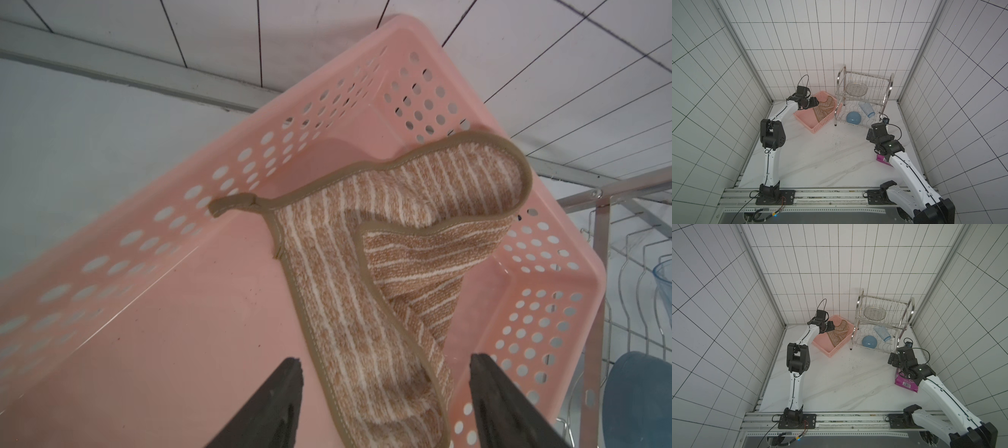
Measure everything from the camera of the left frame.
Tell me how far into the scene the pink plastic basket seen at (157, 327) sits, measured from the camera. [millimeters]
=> Approximately 160 mm
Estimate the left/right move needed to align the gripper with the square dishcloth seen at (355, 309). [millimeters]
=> Left by 10 mm
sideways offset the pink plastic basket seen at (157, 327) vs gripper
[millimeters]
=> Left by 132 mm
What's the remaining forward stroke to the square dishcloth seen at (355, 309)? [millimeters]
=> Approximately 87 mm
